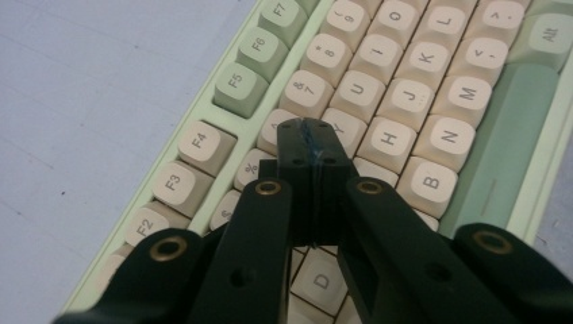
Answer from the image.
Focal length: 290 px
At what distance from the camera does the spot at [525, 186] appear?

around 4.1 inches

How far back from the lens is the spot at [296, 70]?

around 4.9 inches

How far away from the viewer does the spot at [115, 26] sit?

around 7.8 inches

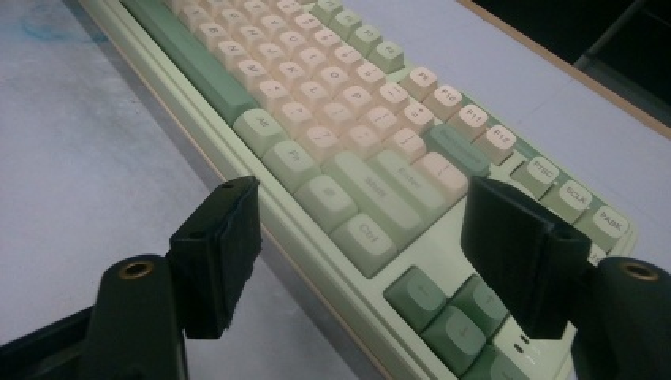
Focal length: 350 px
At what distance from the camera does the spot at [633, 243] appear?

around 6.9 inches

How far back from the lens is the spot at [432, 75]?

around 8.1 inches

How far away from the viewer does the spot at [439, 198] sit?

around 6.1 inches

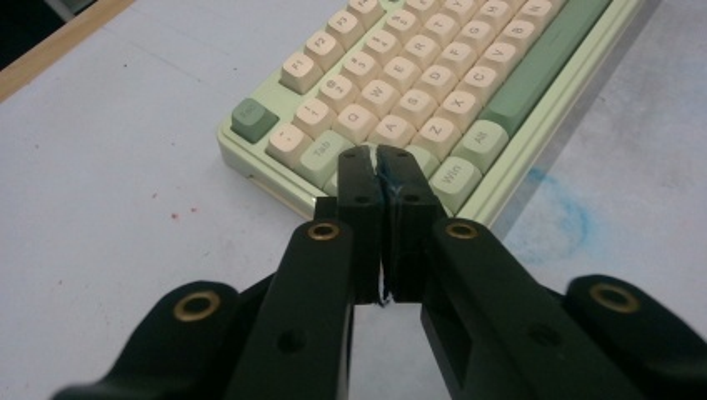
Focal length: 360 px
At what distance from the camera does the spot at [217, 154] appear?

around 8.9 inches

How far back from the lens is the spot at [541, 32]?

around 7.4 inches

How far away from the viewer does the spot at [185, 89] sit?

around 10.4 inches

